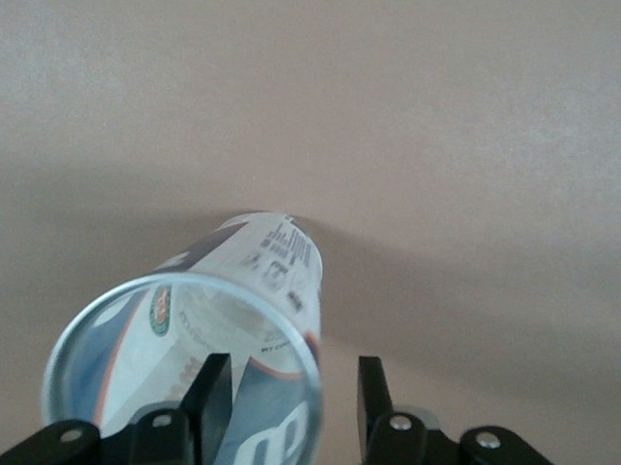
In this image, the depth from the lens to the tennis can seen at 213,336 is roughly 10 inches.
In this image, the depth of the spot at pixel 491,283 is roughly 13 inches.
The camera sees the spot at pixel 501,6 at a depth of 12 inches.
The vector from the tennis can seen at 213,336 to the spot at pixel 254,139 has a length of 5 inches.
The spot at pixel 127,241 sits 13 inches from the camera.
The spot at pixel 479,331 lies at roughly 13 inches from the camera.
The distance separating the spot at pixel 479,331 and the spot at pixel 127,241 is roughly 10 inches.
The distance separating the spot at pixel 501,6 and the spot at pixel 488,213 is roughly 5 inches.
